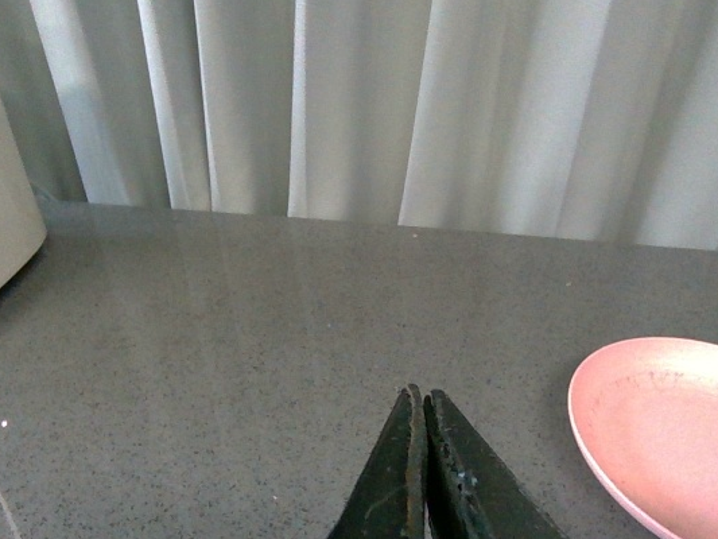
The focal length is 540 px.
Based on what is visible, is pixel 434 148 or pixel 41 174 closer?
pixel 434 148

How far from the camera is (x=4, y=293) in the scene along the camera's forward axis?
1.951ft

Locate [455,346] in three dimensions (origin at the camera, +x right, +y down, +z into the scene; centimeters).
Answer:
(9.1, 7.3, 50.2)

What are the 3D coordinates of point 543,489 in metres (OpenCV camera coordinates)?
(0.127, 0.152, 0.360)

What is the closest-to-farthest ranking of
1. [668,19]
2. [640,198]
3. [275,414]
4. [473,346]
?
[275,414], [473,346], [668,19], [640,198]

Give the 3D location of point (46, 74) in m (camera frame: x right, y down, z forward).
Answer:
(-0.417, -0.259, 0.732)

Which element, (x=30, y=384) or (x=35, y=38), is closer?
(x=30, y=384)

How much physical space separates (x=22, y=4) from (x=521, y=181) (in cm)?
66.2

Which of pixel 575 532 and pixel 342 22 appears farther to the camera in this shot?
pixel 342 22

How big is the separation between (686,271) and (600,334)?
203 millimetres

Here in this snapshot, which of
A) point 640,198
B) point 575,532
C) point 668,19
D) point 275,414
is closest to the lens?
point 575,532

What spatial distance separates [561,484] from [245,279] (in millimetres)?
395

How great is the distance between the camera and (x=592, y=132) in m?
0.627

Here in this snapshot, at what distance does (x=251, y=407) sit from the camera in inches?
17.10

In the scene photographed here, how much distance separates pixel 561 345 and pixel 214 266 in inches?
15.69

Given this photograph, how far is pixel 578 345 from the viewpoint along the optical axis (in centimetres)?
50.3

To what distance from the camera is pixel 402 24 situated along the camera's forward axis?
2.055 feet

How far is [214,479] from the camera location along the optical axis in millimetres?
372

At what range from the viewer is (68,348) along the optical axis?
506mm

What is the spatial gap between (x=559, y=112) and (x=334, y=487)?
0.485 metres

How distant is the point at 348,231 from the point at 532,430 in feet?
1.321

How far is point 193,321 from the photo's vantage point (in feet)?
1.792

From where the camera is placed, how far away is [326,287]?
60.1cm
